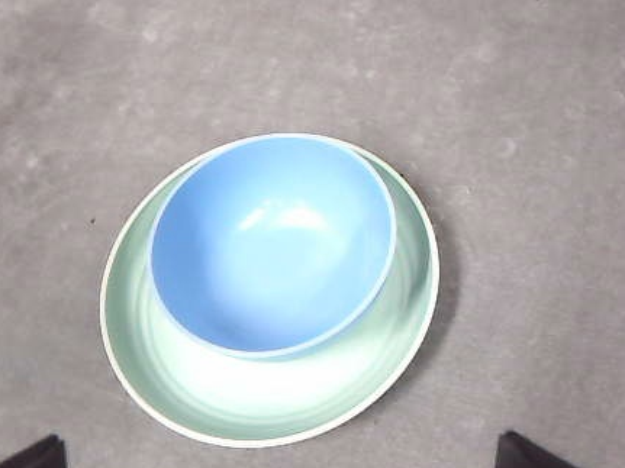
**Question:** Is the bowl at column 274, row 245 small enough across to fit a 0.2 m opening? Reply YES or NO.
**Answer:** YES

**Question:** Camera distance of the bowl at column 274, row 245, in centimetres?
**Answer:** Roughly 41.1 cm

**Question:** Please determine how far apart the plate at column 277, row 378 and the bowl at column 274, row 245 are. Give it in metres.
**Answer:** Roughly 0.089 m

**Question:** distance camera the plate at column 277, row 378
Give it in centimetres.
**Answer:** Roughly 37.1 cm

